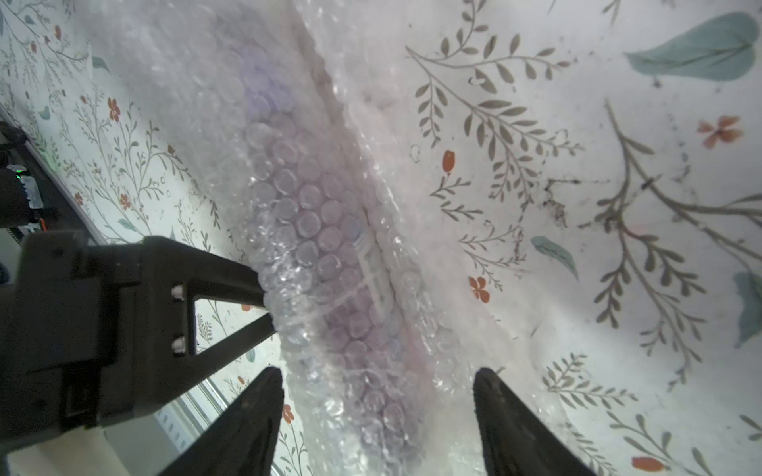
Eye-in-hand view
The lateral shift required before the jaws line up with the bubble wrap at pixel (295,225) is 0.04 meters left.
Looking down the gripper's axis, the fingertips are behind the bubble wrap at pixel (295,225) by 0.05 meters.
In the gripper's camera frame, the direction toward the bubble wrap at pixel (295,225) is up.
